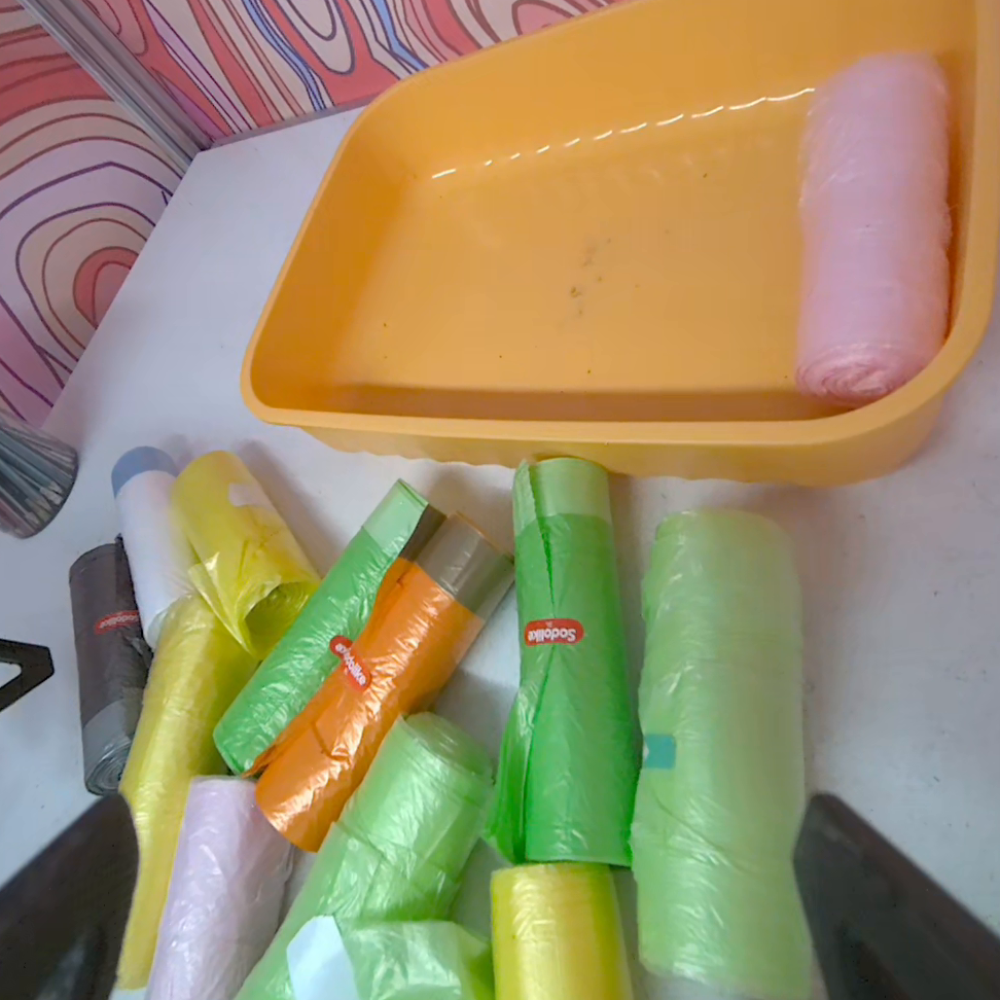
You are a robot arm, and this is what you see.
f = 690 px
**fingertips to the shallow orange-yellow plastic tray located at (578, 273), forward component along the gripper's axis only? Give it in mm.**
Close to 339 millimetres.

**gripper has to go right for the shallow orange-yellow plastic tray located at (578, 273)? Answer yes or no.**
yes

